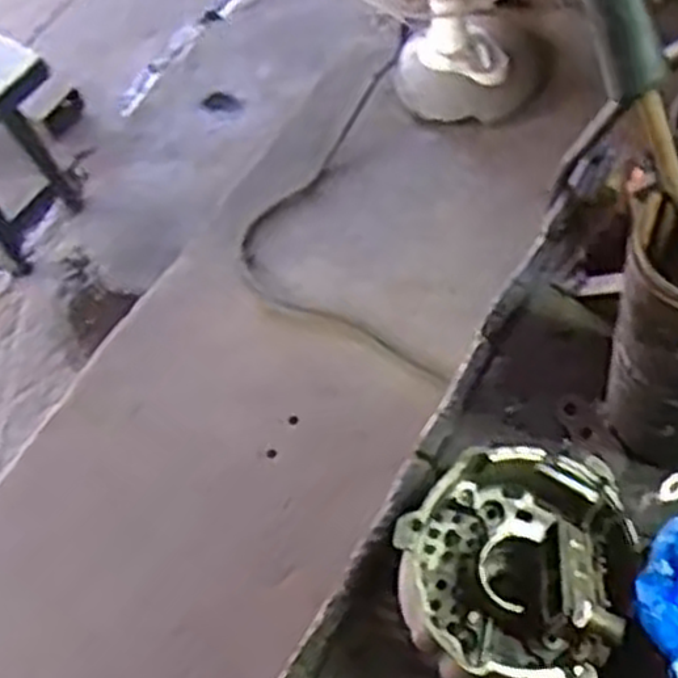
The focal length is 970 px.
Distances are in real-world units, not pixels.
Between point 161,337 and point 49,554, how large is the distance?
39.6 centimetres

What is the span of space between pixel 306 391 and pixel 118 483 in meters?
0.330

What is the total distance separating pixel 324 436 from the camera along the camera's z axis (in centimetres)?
160.6

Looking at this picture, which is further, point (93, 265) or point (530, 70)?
point (93, 265)

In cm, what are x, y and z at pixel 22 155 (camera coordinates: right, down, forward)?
(-61.2, -35.4, 211.2)

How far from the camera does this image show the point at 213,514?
1.587 meters

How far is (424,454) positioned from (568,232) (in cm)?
19.1

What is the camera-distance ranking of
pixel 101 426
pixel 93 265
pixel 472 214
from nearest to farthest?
pixel 101 426 → pixel 472 214 → pixel 93 265

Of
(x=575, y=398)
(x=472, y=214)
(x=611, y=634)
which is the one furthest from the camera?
(x=472, y=214)

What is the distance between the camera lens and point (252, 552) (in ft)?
5.100

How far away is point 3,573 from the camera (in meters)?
1.560

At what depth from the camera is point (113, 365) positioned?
1.711 m

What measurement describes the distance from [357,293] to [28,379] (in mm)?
732

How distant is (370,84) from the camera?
2.002 m

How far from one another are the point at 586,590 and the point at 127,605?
1.210 metres

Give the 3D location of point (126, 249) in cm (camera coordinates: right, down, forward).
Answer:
(-43.9, -18.1, 220.3)

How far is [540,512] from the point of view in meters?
0.543

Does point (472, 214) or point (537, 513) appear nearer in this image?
point (537, 513)

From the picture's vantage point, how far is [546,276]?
65.4cm

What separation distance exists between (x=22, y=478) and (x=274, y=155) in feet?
2.495

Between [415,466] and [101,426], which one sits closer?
[415,466]

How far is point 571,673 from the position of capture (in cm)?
45.4

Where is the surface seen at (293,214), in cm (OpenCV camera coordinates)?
(-7.7, -22.6, 187.2)
